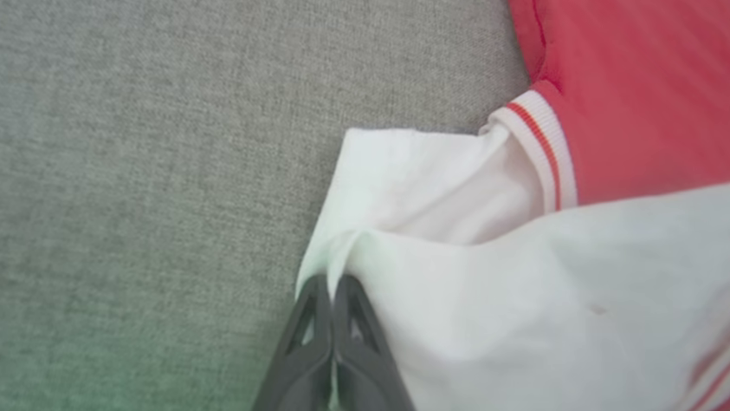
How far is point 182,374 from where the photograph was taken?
0.087 m

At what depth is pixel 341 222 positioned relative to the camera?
104mm

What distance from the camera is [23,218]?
8.5cm

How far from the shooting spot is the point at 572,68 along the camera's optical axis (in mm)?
140

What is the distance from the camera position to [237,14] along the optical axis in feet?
0.383

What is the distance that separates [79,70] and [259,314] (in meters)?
0.072

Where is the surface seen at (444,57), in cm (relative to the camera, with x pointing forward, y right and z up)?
(13.9, 2.5, 4.7)

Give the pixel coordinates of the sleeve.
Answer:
(523, 316)

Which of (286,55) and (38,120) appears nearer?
(38,120)

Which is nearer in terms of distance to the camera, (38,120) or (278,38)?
(38,120)

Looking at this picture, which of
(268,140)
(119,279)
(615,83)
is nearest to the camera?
(119,279)

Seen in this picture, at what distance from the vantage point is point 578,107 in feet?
0.435

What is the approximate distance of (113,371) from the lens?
83 mm

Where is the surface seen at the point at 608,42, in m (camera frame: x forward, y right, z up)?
(0.162, 0.090, 0.060)

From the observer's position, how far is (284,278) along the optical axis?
0.099m

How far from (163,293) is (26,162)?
42mm

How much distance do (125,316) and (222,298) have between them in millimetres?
20

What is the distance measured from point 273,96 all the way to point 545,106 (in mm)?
75
